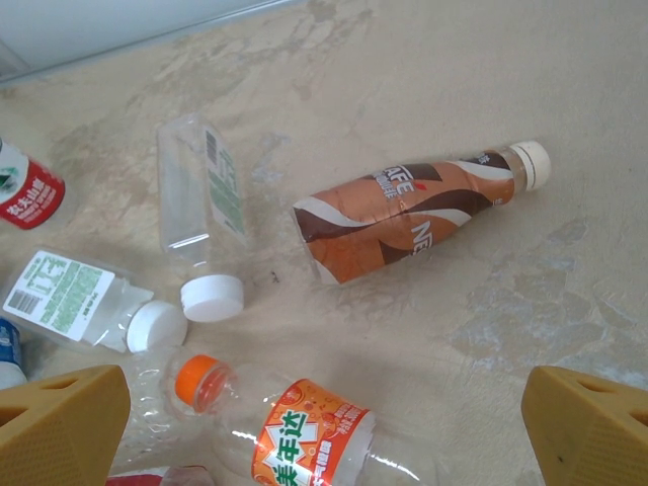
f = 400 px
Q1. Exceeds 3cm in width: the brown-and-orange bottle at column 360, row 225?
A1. yep

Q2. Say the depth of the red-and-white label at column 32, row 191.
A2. 35.0cm

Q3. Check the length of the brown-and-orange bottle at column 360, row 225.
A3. 16.1cm

